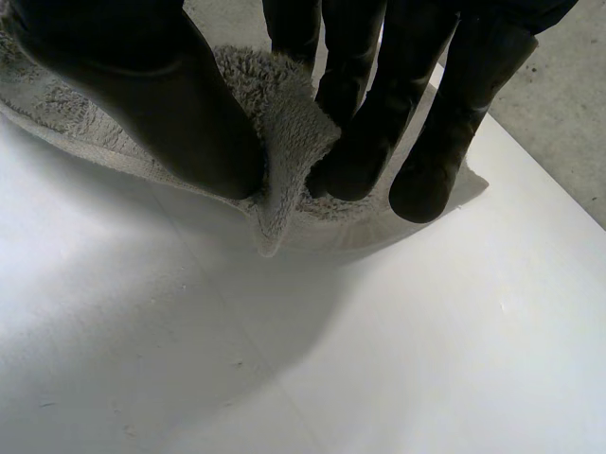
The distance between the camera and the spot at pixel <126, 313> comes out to 139 millimeters.
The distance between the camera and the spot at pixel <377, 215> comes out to 248 millimeters.
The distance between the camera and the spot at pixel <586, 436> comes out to 229 millimeters.
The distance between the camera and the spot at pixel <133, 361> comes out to 131 millimeters.
